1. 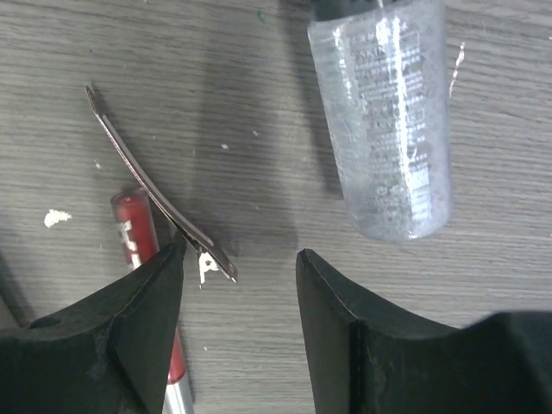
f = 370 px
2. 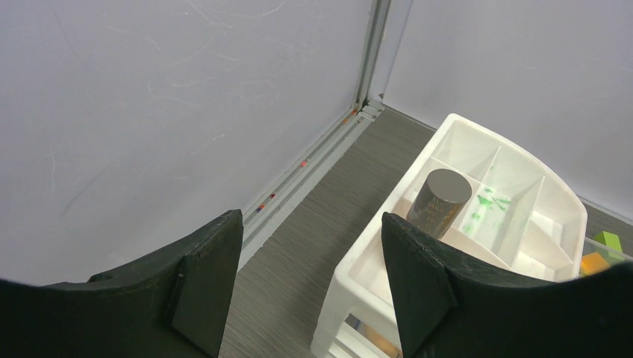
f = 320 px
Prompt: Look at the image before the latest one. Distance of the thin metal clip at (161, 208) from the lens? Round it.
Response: approx. 14cm

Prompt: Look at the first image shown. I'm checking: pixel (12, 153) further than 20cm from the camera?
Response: no

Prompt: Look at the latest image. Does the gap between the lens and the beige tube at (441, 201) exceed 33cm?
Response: no

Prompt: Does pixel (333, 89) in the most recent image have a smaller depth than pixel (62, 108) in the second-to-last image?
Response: no

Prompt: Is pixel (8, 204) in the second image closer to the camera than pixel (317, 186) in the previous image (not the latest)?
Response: no

